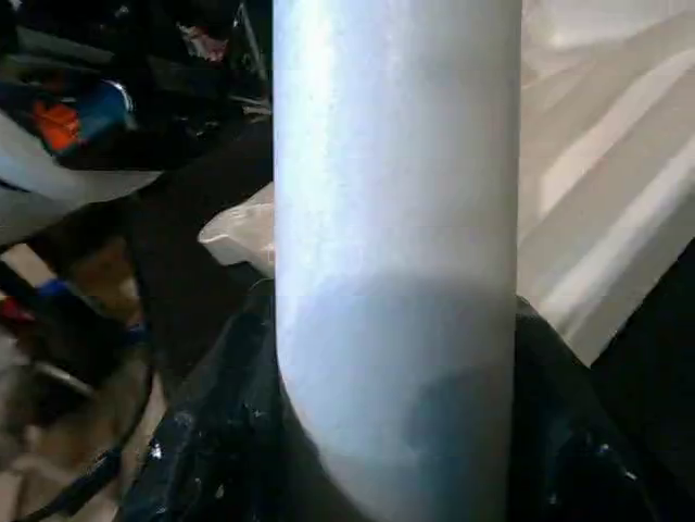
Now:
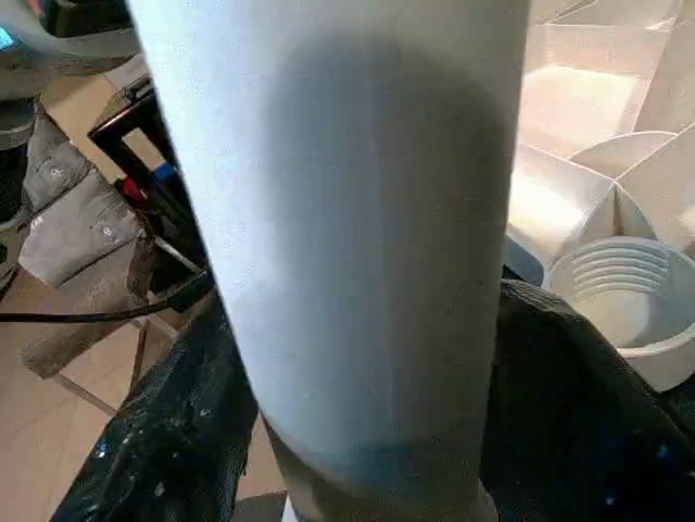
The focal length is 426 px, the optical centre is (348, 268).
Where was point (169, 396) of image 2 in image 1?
on the gripper
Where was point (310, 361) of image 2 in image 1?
out of view
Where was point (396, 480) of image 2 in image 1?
out of view
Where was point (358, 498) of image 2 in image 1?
out of view
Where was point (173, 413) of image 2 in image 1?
on the gripper
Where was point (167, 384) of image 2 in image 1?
on the gripper
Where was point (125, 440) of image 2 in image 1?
on the gripper
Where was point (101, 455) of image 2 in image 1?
on the gripper
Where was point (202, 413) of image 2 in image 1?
on the gripper
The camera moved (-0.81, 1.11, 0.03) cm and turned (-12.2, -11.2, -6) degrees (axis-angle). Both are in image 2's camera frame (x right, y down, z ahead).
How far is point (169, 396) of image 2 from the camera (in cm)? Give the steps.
Match in image 1: it moves with the camera, so can't triangulate
Estimated depth ≈ 6.3 cm
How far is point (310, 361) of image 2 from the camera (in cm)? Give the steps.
Match in image 1: out of view, so can't triangulate
Estimated depth ≈ 6.1 cm
